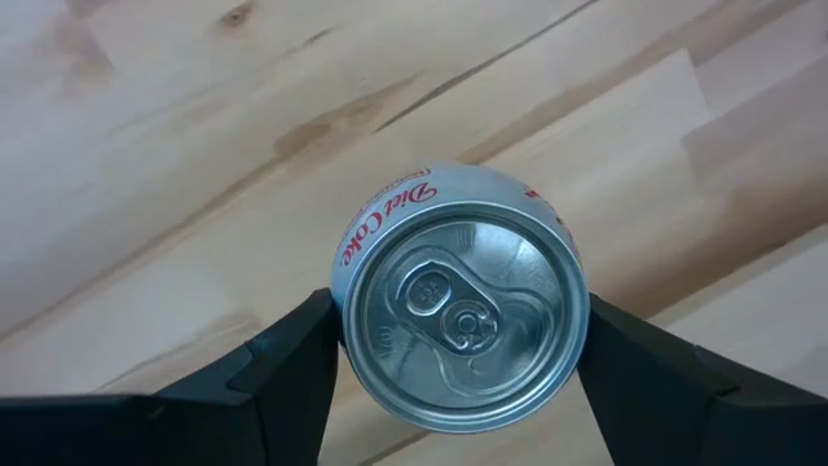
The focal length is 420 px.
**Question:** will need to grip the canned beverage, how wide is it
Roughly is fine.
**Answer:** Probably around 5 cm.

